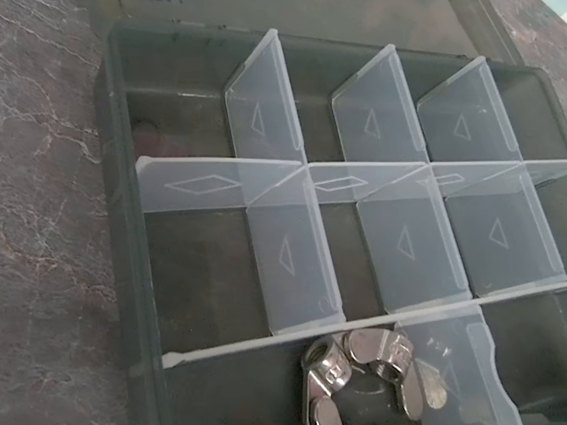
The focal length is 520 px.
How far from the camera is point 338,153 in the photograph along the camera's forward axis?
313 millimetres

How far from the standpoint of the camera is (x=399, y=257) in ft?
0.922

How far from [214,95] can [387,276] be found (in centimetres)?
12.9

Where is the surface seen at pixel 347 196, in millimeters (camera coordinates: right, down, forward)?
(32, -9, 291)

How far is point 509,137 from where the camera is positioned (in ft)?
1.011

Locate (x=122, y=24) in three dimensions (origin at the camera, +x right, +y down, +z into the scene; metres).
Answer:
(-0.068, -0.073, 0.206)

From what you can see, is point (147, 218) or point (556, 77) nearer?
point (147, 218)

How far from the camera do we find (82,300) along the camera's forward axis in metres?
0.212

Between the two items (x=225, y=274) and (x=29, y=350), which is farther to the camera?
(x=225, y=274)

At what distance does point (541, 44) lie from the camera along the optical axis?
0.487 metres

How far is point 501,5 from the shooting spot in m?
0.474

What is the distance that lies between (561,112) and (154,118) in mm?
265

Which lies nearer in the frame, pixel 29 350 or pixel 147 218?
pixel 29 350

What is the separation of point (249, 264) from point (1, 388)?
0.120 meters

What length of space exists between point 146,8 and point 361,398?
0.208 metres

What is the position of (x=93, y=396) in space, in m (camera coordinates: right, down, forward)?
(-0.077, 0.069, 0.203)

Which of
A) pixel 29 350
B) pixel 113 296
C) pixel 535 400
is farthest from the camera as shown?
pixel 535 400

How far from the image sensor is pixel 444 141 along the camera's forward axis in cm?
34.3

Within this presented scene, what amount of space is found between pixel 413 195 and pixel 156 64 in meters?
0.140

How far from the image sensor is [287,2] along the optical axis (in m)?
0.332

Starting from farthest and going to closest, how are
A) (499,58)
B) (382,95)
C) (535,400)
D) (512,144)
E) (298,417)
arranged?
(499,58)
(535,400)
(512,144)
(382,95)
(298,417)

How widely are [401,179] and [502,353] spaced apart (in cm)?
13.0

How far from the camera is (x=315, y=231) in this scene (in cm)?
21.7
